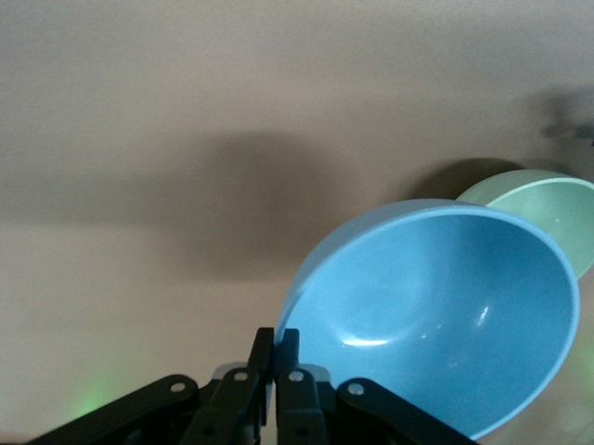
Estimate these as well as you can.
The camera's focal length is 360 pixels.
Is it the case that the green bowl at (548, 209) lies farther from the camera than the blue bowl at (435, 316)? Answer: yes
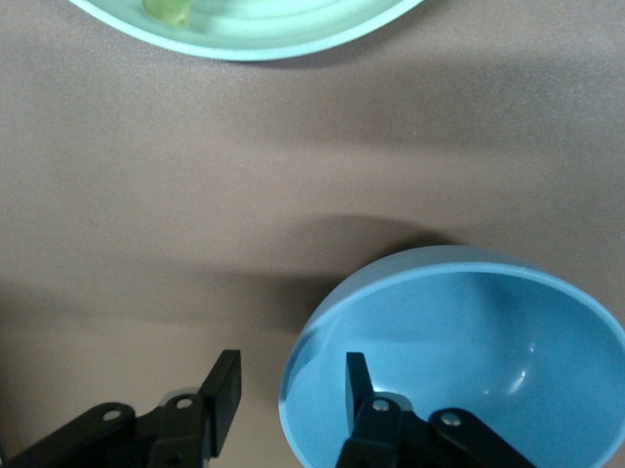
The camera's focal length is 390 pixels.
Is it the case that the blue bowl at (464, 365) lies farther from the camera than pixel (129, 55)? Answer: yes
